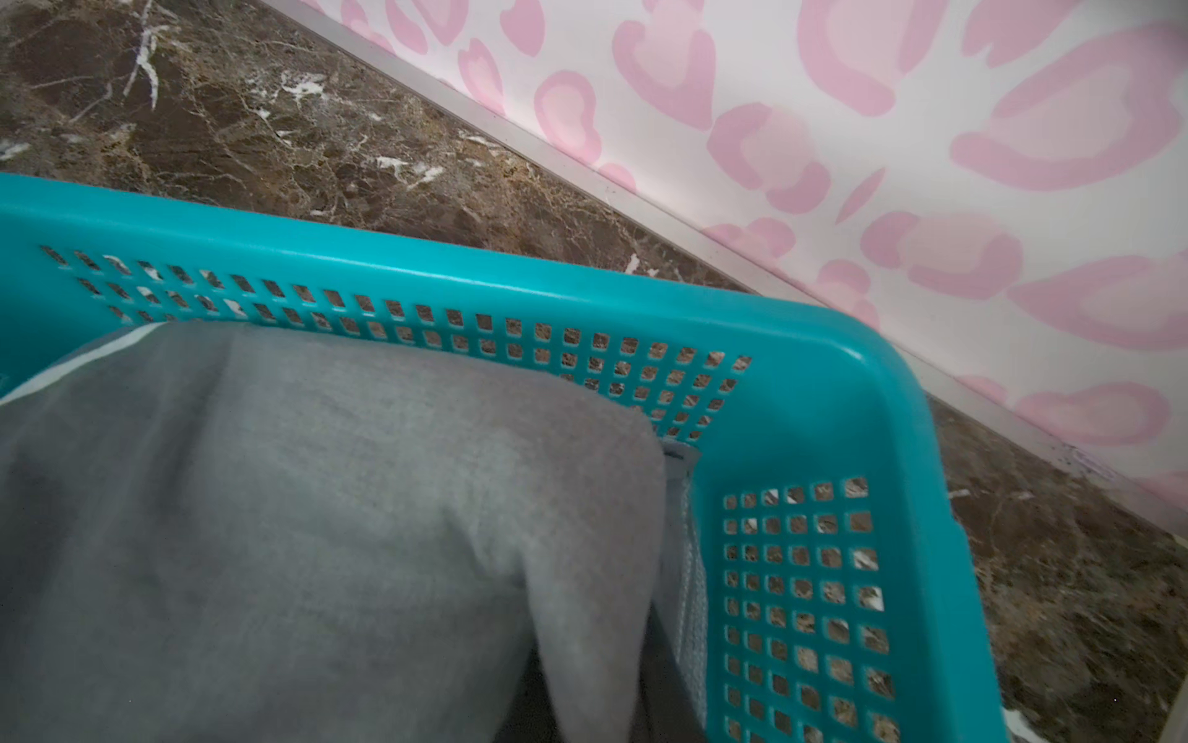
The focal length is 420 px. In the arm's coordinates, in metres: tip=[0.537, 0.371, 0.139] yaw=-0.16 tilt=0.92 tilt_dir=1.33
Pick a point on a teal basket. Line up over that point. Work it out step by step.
Teal basket: at (847, 643)
Going straight down, the gripper lands at: (566, 599)
Offset right in the picture ≈ 0.088 m
Offset up in the picture ≈ -0.010 m
Picture right, in the arm's axes = (cos(yaw), sin(yaw)) = (cos(-0.16), sin(-0.16)) = (0.987, -0.159)
Picture up, in the arm's axes = (-sin(yaw), cos(yaw)) = (0.159, 0.987)
Move = offset right · picture right + offset up · picture up = 0.088 · (0.987, -0.159) + (-0.010) · (0.159, 0.987) = (0.085, -0.024) m
Goal = tip + move = (0.537, 0.371) + (0.085, -0.024) = (0.622, 0.347) m
Length of the move = √(0.085² + (-0.024)²) = 0.088 m
Already lined up (within 0.02 m)? 0.088 ≥ 0.02, so no
